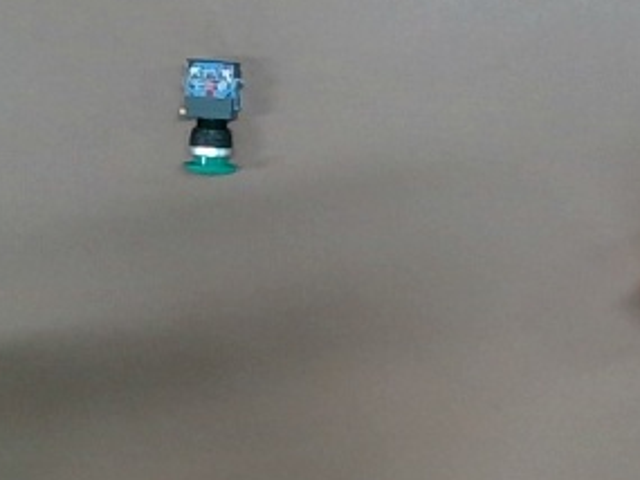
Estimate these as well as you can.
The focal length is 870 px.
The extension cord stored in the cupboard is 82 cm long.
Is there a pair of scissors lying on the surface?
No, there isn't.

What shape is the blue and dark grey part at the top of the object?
It is boxy, with a roughly square outline.

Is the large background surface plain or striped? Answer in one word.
Plain

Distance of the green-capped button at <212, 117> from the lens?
60.9 cm

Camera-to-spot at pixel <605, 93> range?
59.8 cm

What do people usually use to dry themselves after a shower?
A towel

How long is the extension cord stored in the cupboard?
82 cm

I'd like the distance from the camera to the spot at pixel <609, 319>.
63.7 cm

